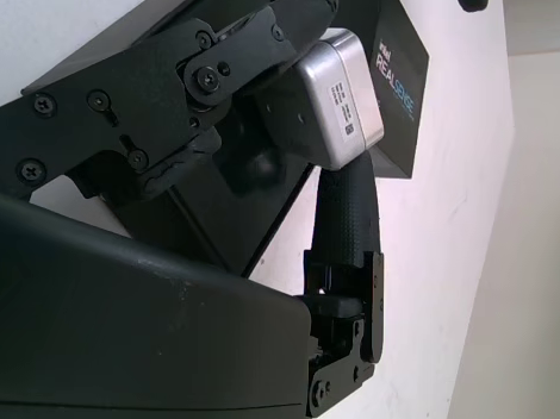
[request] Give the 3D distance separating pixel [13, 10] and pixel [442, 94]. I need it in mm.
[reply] approx. 449 mm
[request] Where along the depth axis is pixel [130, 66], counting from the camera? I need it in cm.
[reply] approx. 8.2 cm
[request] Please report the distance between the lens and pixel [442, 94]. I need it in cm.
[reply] approx. 49.8 cm
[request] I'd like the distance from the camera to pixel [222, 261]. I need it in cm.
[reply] approx. 15.5 cm
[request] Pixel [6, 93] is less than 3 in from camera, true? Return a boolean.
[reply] false
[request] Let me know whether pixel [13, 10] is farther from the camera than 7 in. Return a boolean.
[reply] false
